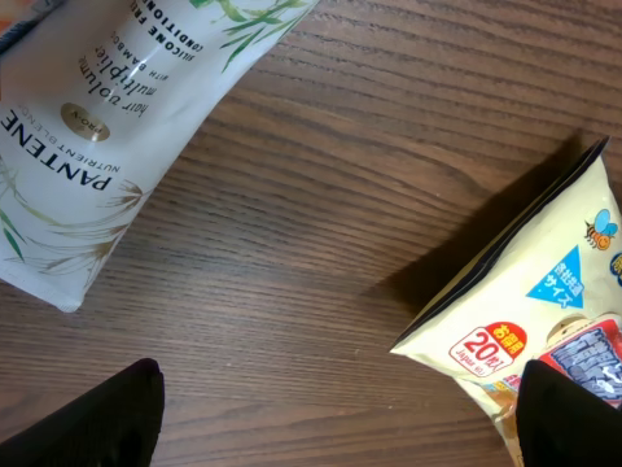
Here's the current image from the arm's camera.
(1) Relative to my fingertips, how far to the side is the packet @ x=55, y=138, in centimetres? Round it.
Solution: Left 8 centimetres
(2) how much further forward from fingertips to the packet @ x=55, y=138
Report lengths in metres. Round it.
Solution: 0.04 metres
